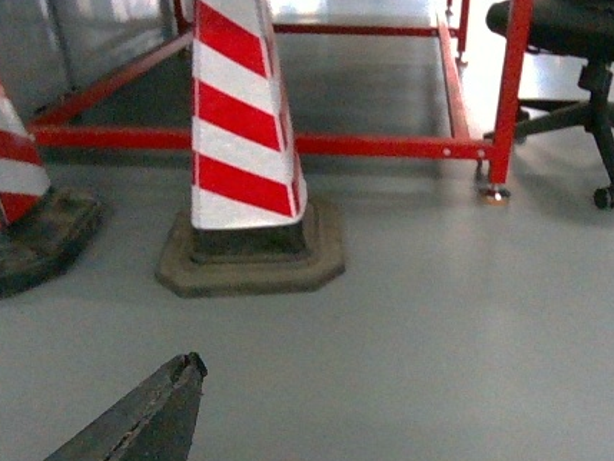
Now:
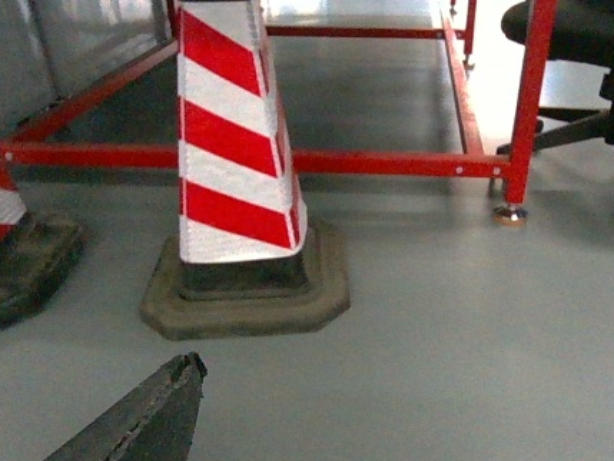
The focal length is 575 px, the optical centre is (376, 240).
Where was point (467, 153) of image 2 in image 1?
[454, 137]
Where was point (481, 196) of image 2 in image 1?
[469, 179]
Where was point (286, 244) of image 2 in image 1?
[288, 212]
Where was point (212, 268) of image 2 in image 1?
[221, 234]
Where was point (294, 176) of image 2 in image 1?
[295, 153]
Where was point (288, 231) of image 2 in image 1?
[289, 201]
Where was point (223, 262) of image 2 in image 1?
[232, 228]
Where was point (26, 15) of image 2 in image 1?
[45, 10]
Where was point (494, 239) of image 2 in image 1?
[479, 216]
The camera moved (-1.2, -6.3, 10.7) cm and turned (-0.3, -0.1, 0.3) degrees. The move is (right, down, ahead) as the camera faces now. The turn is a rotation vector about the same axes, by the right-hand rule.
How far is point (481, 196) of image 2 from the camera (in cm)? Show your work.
Match in image 1: (469, 179)
Lens distortion: small
Corrected for the turn = (469, 179) rotated by (0.3, 0.1, -0.3) degrees = (470, 175)
Parallax in y = 175 - 196 = -21 px
Pixels from centre = 175 - 240 = -65 px
Depth = (focal length * move down - pixels from centre * move ahead) / parallax = (575 * (-6.3) - (-65) * 10.7) / (-21) = (-3622.5 - (-695.5)) / (-21) = -2927 / (-21) = 139.4 cm
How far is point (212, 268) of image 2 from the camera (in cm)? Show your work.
Match in image 1: (221, 234)
Lens distortion: small
Corrected for the turn = (221, 234) rotated by (0.3, 0.1, -0.3) degrees = (222, 232)
Parallax in y = 232 - 268 = -36 px
Pixels from centre = 232 - 240 = -8 px
Depth = (focal length * move down - pixels from centre * move ahead) / parallax = (575 * (-6.3) - (-8) * 10.7) / (-36) = (-3622.5 - (-85.6)) / (-36) = -3536.9 / (-36) = 98.2 cm
